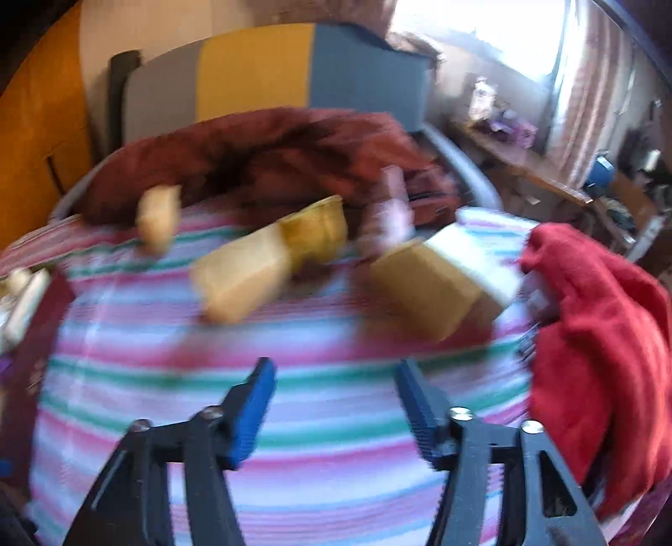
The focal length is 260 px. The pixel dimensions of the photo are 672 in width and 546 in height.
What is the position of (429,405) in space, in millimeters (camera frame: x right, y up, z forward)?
(33, -38, 78)

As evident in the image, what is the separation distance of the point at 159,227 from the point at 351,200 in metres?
0.22

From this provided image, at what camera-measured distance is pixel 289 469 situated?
142mm

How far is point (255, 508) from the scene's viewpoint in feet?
0.39

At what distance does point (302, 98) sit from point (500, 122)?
0.82 meters

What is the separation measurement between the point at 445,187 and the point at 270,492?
35.4 centimetres

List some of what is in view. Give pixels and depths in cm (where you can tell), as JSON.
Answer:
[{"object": "yellow pouch", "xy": [315, 233], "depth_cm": 21.6}, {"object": "red cloth", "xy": [597, 336]}]

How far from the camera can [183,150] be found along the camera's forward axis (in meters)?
0.26

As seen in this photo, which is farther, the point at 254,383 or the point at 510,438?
the point at 254,383

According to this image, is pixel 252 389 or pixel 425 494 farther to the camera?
pixel 425 494

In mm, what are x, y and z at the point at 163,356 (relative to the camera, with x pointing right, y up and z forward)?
(-146, -53, 181)

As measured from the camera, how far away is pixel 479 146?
2.033 ft

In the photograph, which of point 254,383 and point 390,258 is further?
point 390,258

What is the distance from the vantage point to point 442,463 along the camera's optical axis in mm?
61

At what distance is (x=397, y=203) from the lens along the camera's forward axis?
23.9 centimetres

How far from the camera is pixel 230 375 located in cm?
18.1

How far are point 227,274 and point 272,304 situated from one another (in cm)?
6.2

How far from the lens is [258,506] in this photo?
4.78 inches
